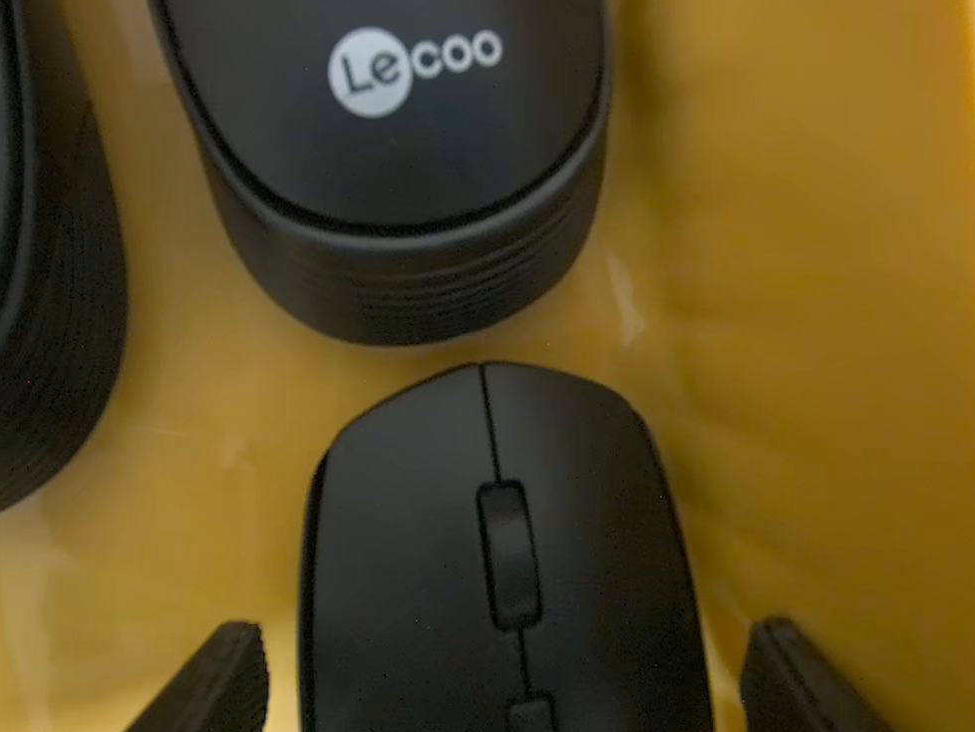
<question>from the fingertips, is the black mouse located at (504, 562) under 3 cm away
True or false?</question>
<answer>True</answer>
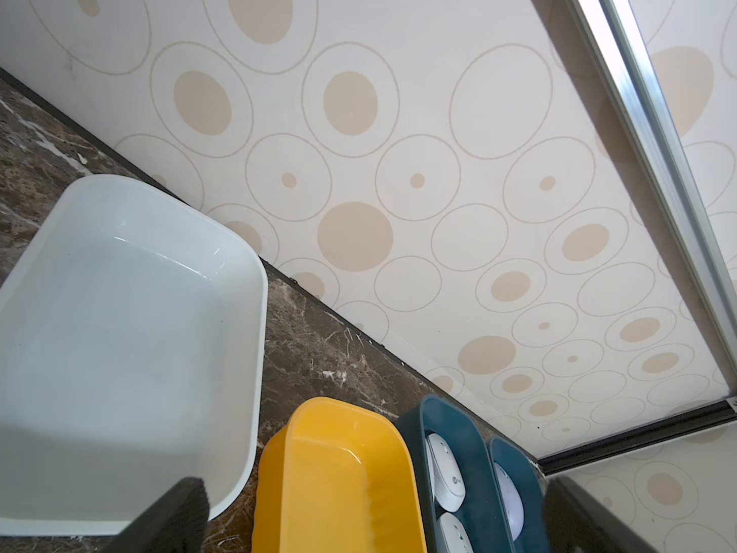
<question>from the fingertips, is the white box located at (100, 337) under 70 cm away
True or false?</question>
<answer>True</answer>
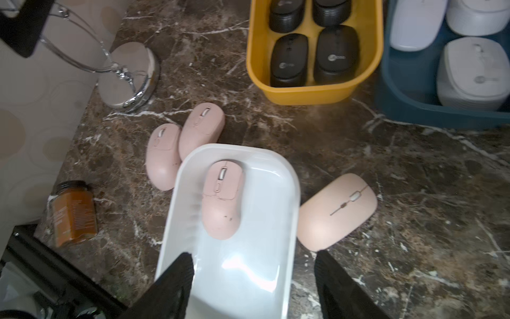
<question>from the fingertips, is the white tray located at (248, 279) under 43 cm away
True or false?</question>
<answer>True</answer>
